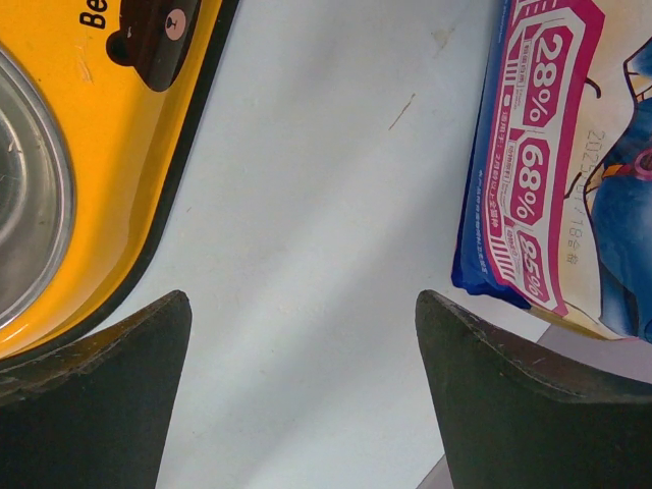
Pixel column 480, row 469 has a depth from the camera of 4 in.
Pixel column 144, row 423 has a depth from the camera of 4 in.
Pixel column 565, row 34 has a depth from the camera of 7 in.
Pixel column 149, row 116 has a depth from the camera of 7 in.
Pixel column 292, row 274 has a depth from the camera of 10 in.
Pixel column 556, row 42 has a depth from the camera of 8 in.
